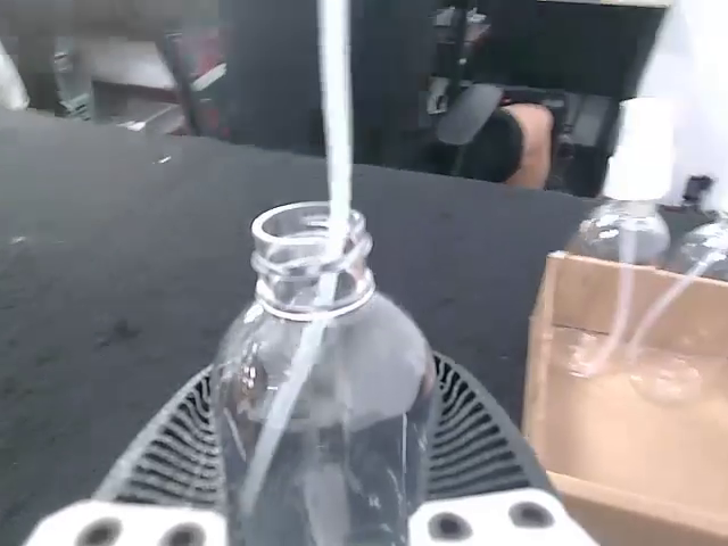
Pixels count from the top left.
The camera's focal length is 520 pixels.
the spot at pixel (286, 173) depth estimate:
43.0 cm.
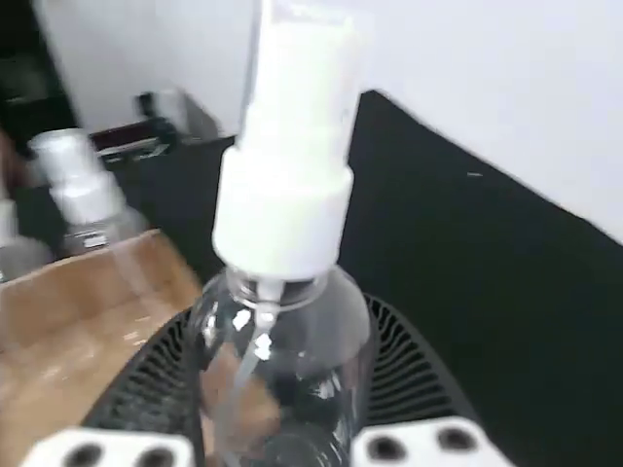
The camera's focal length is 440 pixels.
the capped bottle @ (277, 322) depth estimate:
9.1 cm.
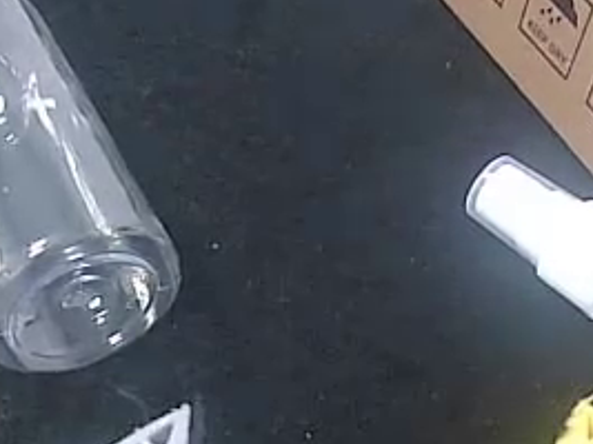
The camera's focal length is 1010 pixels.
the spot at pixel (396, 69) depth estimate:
29.3 cm.
